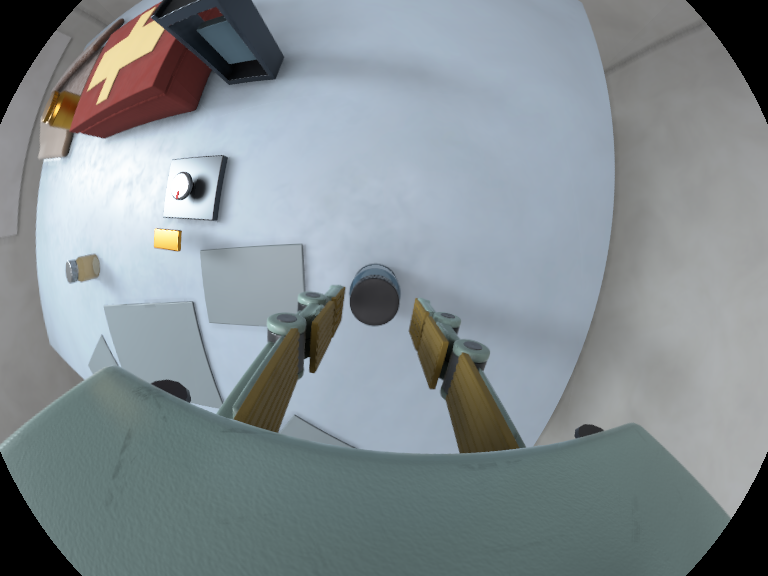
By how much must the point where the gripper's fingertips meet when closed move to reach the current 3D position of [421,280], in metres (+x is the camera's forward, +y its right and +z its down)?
(0.142, 0.056, -0.035)

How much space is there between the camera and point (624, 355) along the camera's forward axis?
2.754 ft

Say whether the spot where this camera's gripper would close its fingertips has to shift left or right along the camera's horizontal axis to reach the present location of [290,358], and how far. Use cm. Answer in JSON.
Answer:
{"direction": "left", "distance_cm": 3.6}

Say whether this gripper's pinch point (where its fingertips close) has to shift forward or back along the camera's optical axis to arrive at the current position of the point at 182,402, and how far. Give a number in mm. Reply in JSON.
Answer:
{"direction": "back", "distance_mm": 172}

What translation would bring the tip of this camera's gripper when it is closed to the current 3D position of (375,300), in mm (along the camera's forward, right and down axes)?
(54, -4, -12)

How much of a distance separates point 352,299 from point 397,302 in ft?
0.15

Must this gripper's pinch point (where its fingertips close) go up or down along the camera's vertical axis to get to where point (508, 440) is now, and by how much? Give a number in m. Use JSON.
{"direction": "down", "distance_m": 0.022}

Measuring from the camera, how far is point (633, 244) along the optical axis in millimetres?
855

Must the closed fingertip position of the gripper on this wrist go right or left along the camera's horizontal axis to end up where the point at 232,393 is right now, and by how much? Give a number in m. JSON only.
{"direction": "left", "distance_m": 0.048}

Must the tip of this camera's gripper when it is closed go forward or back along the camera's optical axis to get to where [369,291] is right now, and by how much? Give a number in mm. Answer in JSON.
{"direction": "forward", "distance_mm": 51}

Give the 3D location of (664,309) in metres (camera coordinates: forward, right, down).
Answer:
(0.630, 1.291, 0.099)

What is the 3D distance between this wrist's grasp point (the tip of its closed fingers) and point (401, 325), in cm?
16.1

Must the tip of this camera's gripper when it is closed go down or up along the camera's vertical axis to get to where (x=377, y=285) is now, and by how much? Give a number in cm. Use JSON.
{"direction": "up", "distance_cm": 2.7}

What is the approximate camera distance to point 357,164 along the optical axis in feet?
1.00

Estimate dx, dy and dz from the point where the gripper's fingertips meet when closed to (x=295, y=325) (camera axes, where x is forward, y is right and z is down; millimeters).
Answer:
(-81, -38, -6)

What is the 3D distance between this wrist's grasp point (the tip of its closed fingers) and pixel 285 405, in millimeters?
112

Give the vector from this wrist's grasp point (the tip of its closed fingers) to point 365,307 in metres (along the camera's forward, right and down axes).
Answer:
(0.055, -0.014, -0.005)

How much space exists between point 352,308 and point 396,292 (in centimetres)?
4.7

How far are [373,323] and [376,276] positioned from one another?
0.05 metres

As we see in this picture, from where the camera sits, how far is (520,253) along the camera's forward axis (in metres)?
0.34
